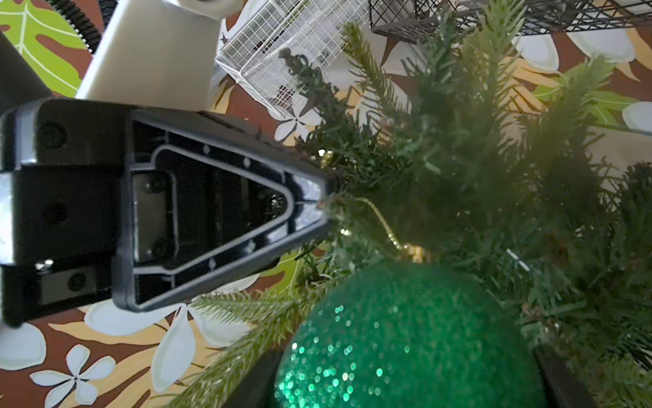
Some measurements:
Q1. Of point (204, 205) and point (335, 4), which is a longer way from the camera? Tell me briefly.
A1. Probably point (335, 4).

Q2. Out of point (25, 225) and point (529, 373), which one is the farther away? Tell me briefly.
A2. Farther: point (25, 225)

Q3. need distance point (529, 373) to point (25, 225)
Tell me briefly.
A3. Best guess: 14.9 cm.

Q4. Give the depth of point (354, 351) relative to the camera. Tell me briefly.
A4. 7.5 cm or so.

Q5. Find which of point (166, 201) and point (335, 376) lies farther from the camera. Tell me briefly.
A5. Point (166, 201).

